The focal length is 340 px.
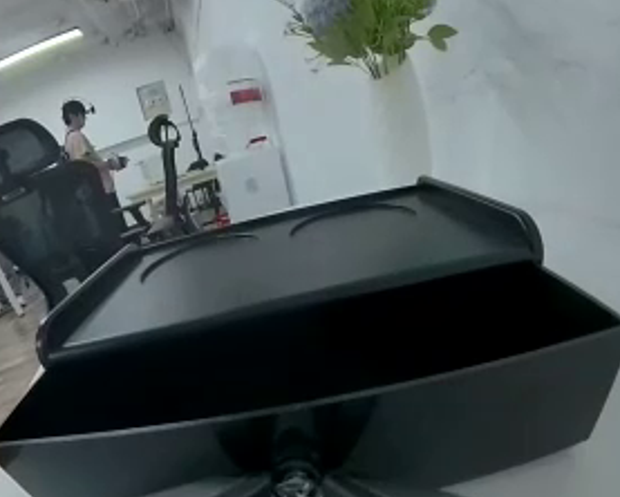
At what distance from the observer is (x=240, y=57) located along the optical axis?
4.665ft

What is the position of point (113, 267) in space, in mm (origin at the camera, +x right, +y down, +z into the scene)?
(-135, 10, 212)

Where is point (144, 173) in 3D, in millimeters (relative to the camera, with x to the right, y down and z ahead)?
(-1590, -767, 3095)

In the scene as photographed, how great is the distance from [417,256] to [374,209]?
8.9 centimetres

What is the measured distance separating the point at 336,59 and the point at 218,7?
2.115m

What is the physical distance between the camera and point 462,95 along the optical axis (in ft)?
1.542

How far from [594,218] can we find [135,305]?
44.3 centimetres

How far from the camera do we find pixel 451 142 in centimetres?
52.1

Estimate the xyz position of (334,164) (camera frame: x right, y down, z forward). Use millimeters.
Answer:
(74, -252, 1016)

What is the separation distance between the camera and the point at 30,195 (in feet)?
2.883

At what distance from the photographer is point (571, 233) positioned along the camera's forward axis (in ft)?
1.160

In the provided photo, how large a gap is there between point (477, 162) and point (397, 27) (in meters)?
0.232

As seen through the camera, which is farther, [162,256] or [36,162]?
[36,162]

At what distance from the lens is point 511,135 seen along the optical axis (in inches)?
16.09

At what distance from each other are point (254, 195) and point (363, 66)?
120.5 centimetres

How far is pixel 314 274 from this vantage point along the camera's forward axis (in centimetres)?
15.1

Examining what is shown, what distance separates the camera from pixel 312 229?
0.217 m

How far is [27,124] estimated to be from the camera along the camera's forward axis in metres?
0.810

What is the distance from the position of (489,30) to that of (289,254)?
0.429m

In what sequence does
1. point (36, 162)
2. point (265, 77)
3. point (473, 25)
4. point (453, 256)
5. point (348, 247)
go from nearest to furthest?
point (453, 256) → point (348, 247) → point (473, 25) → point (36, 162) → point (265, 77)

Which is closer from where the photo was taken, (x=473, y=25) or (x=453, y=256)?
(x=453, y=256)

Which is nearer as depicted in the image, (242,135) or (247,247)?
(247,247)

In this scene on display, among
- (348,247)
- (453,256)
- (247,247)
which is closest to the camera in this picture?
(453,256)
